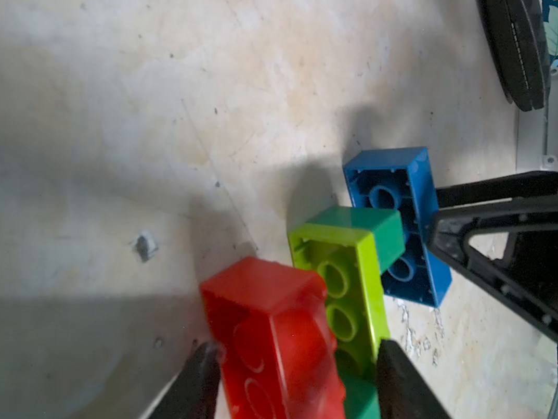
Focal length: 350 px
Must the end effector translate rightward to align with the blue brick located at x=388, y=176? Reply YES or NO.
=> YES
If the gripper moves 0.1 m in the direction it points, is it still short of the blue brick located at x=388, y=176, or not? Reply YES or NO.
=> NO
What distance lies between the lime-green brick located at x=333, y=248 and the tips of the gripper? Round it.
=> approximately 3 cm
